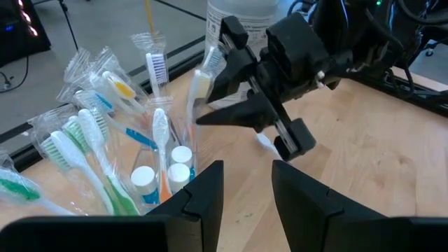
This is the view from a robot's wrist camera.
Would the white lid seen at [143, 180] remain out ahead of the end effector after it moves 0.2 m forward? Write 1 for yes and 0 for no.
0
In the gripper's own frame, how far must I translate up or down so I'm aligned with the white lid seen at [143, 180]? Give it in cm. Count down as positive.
6.6
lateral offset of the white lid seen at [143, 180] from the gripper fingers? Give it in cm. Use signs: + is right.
-8.9
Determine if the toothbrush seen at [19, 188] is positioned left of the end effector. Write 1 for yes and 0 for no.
1
